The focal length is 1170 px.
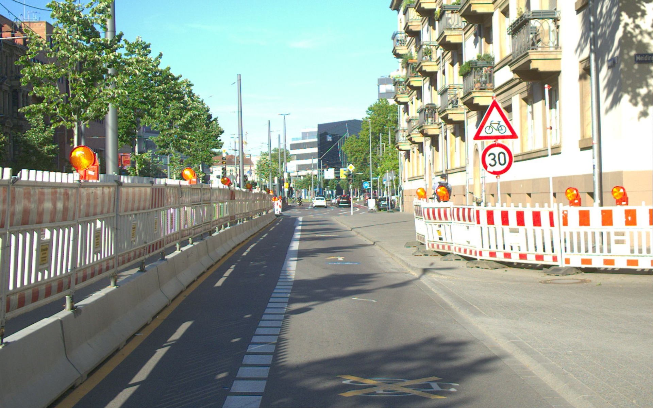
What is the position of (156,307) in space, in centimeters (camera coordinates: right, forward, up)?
(-192, 1334, -123)

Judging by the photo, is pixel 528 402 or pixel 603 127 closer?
pixel 528 402

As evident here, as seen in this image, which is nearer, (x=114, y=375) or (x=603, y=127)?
(x=114, y=375)

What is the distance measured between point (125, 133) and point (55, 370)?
21945 millimetres

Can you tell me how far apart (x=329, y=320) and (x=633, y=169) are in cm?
1162

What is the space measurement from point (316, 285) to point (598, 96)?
436 inches

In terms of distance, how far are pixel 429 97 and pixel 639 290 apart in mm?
54055

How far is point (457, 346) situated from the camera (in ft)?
37.9

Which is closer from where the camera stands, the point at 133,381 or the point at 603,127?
the point at 133,381

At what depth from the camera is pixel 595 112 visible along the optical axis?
26.9 metres

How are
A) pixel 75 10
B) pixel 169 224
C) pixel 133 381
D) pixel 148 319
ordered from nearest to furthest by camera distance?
pixel 133 381, pixel 148 319, pixel 169 224, pixel 75 10

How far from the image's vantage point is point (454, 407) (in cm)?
831

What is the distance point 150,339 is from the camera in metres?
11.8

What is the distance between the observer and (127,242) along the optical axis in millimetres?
11864

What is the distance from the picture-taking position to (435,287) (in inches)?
732

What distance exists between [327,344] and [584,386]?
328 cm

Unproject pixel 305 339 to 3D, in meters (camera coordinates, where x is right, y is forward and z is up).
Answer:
(-0.20, 12.04, -1.44)

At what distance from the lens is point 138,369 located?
993cm

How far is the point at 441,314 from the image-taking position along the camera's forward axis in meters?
14.6

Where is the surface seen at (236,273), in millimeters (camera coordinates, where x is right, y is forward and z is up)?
(-1595, 21148, -1321)

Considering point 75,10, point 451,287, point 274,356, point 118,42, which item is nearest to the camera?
point 274,356

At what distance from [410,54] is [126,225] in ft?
228

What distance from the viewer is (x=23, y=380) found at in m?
7.51
